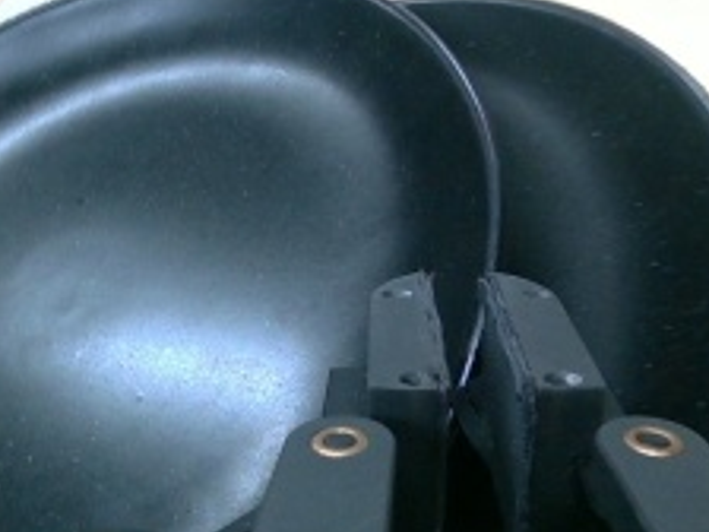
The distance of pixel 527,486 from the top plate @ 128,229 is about 150 mm.
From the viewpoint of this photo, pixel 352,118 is 179 mm away.
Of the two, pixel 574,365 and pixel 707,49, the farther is pixel 707,49.
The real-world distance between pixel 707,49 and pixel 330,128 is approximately 105 mm.
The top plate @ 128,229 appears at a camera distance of 196 mm.
